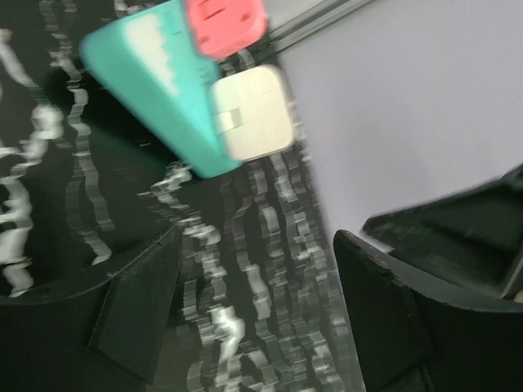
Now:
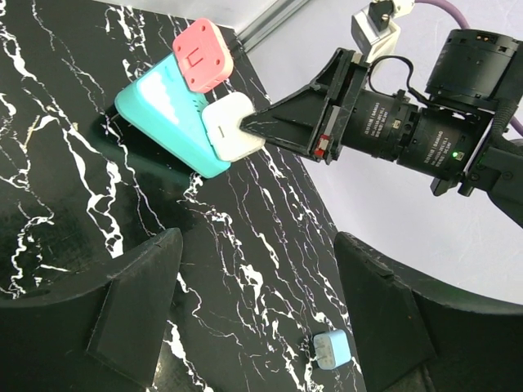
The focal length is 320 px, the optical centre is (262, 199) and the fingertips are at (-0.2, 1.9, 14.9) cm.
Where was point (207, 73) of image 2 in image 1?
[226, 31]
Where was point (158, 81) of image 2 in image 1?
[154, 28]
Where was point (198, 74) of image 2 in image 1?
[214, 31]
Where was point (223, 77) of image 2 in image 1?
[249, 39]
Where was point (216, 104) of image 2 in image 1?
[234, 78]
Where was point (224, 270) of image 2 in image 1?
[185, 311]
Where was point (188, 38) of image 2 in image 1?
out of view
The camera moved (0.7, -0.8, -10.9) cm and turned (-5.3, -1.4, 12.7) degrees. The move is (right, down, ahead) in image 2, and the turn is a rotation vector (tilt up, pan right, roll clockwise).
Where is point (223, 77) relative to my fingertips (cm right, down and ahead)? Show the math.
Same point in image 1: (249, 39)
Lens distortion: small
Corrected for the turn = (249, 39) rotated by (5.3, 1.4, -12.7) degrees = (216, 7)
Parallax in y = 7 - 77 = -70 px
Pixels from centre = 7 - 199 = -192 px
Depth = (focal length * move down - pixels from centre * move ahead) / parallax = (320 * (-0.8) - (-192) * (-10.9)) / (-70) = (-256 - 2092.8) / (-70) = -2348.8 / (-70) = 33.6 cm
Right of the camera = (x - centre x) * depth / focal length = (223 - 262) * 33.6 / 320 = -4.1 cm
Down from the camera = (y - centre y) * depth / focal length = (77 - 199) * 33.6 / 320 = -12.8 cm
From the fingertips = (right, down, depth) - fingertips = (-4.1, -12.8, 33.6) - (-0.2, 1.9, 14.9) = (-3.9, -14.7, 18.7) cm
Would closing now pinch that exact spot? no
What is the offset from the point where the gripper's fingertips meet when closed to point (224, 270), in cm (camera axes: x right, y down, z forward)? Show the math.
Same point in image 1: (185, 311)
Lens distortion: small
Corrected for the turn = (185, 311) rotated by (5.3, 1.4, -12.7) degrees = (218, 291)
Parallax in y = 291 - 270 = 21 px
Pixels from centre = 291 - 199 = 92 px
Depth = (focal length * move down - pixels from centre * move ahead) / parallax = (320 * (-0.8) - 92 * (-10.9)) / 21 = (-256 - (-1002.8)) / 21 = 746.8 / 21 = 35.6 cm
Right of the camera = (x - centre x) * depth / focal length = (224 - 262) * 35.6 / 320 = -4.2 cm
Down from the camera = (y - centre y) * depth / focal length = (270 - 199) * 35.6 / 320 = 7.9 cm
From the fingertips = (right, down, depth) - fingertips = (-4.2, 7.9, 35.6) - (-0.2, 1.9, 14.9) = (-4.0, 6.0, 20.7) cm
Would closing now pinch that exact spot? no
